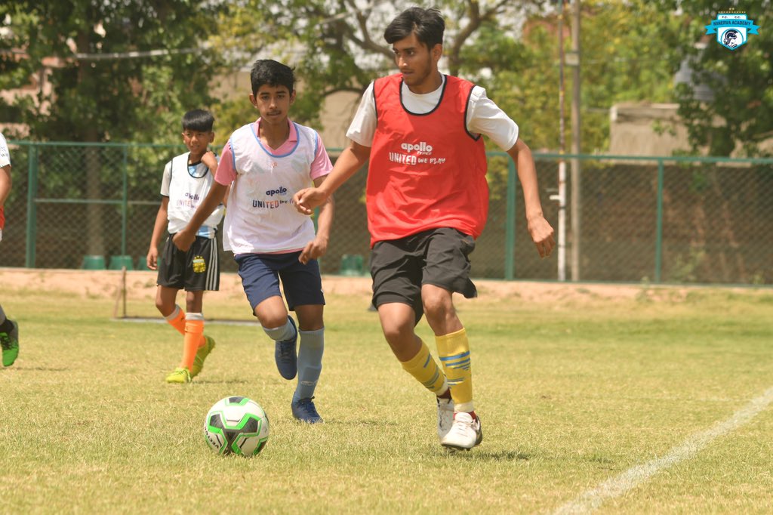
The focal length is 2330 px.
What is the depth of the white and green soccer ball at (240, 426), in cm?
1028.9
